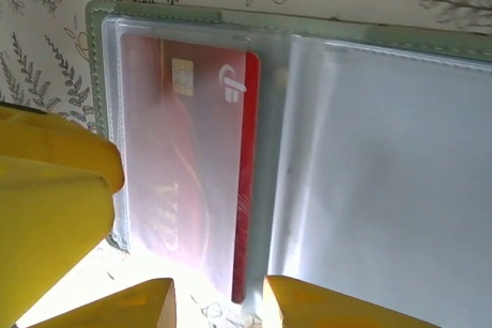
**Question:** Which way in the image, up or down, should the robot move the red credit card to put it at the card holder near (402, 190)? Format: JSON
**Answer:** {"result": "down"}

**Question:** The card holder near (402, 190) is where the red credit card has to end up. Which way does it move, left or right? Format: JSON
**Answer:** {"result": "right"}

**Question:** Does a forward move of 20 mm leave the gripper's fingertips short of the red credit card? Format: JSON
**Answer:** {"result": true}

